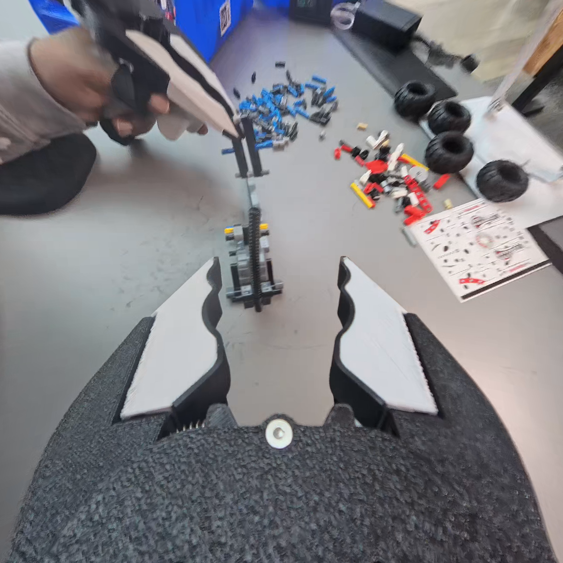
| the assembly located at (253, 269) camera distance (inches) | 6.7 |
| the point at (85, 305) z-depth (inches) | 8.8 |
| the point at (481, 4) range from camera (inches) | 82.1 |
| the black beams located at (254, 154) depth (inches) | 9.1 |
| depth of the point at (16, 38) (inches) | 14.2 |
